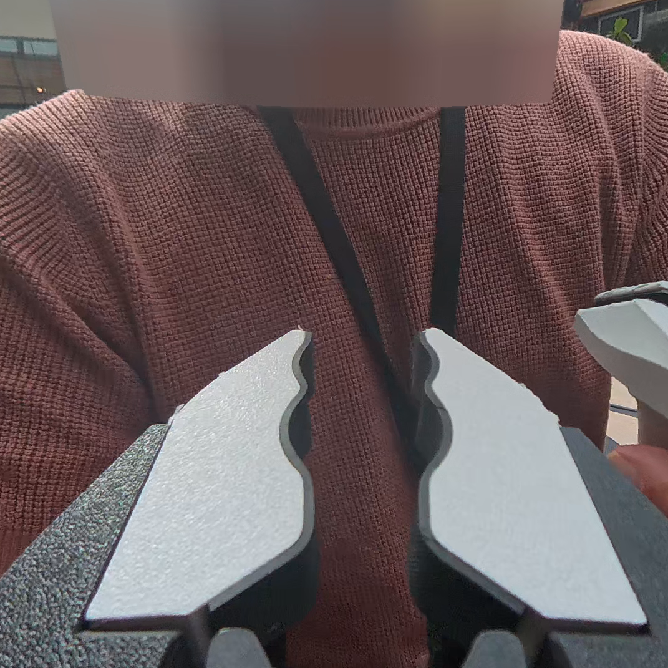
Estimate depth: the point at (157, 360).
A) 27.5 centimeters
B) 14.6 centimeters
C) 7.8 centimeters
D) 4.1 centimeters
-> A
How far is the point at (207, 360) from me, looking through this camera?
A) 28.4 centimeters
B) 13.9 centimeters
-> A
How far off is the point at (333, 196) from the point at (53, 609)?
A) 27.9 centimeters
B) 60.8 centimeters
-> A
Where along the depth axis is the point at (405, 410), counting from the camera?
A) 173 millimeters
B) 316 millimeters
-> B
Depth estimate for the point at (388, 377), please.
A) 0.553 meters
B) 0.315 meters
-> B
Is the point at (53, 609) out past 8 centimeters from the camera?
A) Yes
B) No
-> B
